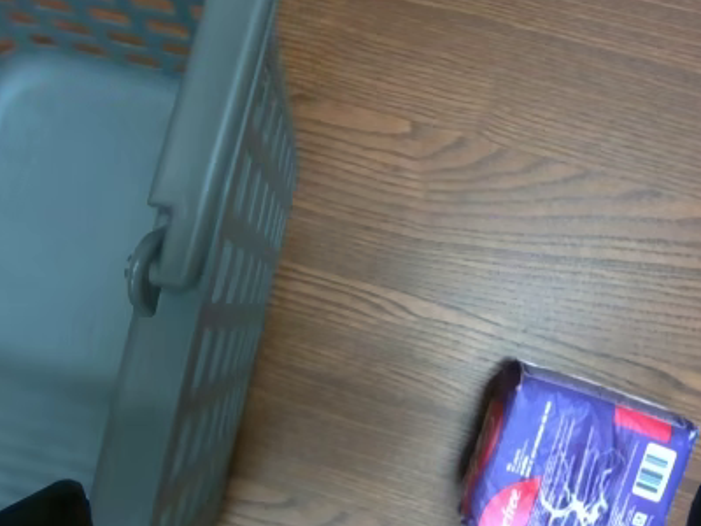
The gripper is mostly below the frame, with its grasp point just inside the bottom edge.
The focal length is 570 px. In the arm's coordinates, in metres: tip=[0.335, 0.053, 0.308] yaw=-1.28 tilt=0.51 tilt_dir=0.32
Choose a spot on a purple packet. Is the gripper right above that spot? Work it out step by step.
Purple packet: at (580, 453)
Spot straight below the gripper: (382, 381)
Error right in the picture: about 0.121 m
Error up in the picture: about -0.038 m
Picture right, in the arm's axes = (cos(yaw), sin(yaw)) = (cos(-1.28), sin(-1.28)) = (0.287, -0.958)
Picture up, in the arm's axes = (-sin(yaw), cos(yaw)) = (0.958, 0.287)
Move = error right * picture right + error up * picture up = 0.121 * (0.287, -0.958) + (-0.038) * (0.958, 0.287) = (-0.002, -0.127) m
Target = tip + move = (0.335, 0.053) + (-0.002, -0.127) = (0.333, -0.074) m
Distance to move = sqrt((-0.002)^2 + (-0.127)^2) = 0.127 m
Lined up (within 0.02 m)? 0.127 >= 0.02, so no
